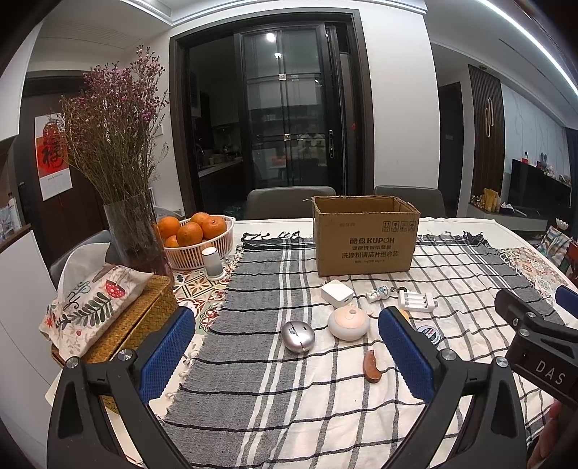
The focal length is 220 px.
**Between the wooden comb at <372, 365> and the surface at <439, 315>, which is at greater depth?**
surface at <439, 315>

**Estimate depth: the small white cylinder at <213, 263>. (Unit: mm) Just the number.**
509

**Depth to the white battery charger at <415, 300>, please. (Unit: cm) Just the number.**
38.8

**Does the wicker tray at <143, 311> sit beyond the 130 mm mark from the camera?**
Yes.

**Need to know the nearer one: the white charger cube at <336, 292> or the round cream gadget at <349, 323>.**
round cream gadget

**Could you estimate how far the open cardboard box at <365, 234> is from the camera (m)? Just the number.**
0.447

